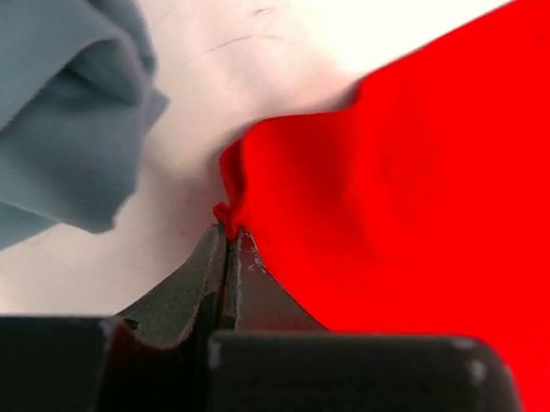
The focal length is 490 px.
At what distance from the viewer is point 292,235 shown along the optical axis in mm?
219

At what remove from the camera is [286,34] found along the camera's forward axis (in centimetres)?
17.1

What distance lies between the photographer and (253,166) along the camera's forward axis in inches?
7.53

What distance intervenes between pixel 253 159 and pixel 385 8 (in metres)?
0.076

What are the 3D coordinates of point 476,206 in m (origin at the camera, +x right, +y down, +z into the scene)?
(0.103, 0.000, 0.254)

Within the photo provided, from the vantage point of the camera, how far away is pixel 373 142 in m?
0.211

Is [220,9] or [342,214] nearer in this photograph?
[220,9]

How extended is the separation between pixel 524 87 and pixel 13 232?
0.224 m

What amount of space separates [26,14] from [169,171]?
3.84 inches

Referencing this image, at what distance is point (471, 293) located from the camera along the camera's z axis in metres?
0.288

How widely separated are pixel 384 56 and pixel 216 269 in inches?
4.95

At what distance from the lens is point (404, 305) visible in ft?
0.886

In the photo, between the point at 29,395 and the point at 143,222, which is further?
the point at 143,222

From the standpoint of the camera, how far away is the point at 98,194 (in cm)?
11.3

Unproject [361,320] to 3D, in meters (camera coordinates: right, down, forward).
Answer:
(0.046, 0.061, 0.264)

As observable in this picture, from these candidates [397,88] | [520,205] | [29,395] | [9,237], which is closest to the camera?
[29,395]

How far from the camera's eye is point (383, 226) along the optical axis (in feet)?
0.776

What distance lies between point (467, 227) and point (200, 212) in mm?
147

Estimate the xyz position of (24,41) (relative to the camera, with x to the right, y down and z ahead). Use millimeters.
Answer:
(-44, -29, 82)

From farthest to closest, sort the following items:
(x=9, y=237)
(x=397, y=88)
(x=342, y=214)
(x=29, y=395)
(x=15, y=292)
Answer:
(x=342, y=214)
(x=397, y=88)
(x=15, y=292)
(x=9, y=237)
(x=29, y=395)

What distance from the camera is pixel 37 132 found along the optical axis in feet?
0.329

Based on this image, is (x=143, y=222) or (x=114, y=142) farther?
(x=143, y=222)

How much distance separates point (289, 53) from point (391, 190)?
0.087 m
